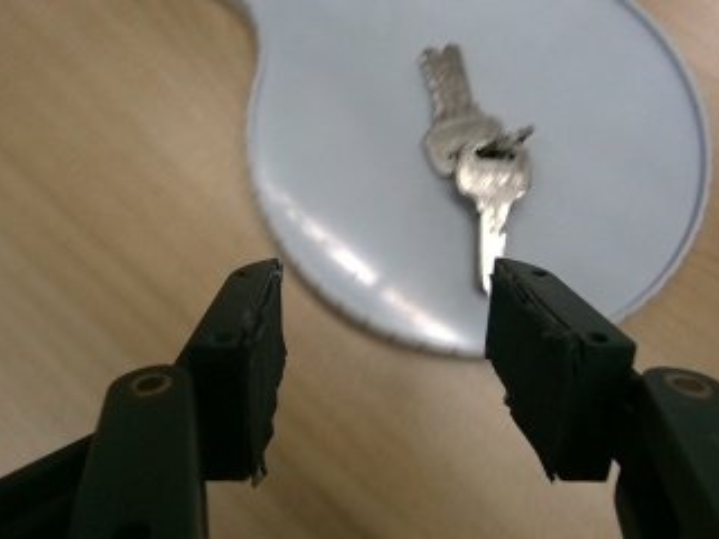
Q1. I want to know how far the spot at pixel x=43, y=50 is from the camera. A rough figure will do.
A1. Approx. 8in

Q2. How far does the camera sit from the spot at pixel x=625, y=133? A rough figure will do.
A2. Approx. 7in

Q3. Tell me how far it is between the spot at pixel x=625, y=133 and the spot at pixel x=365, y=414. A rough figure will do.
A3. Approx. 6in

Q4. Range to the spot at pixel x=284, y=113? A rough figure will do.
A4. Approx. 7in

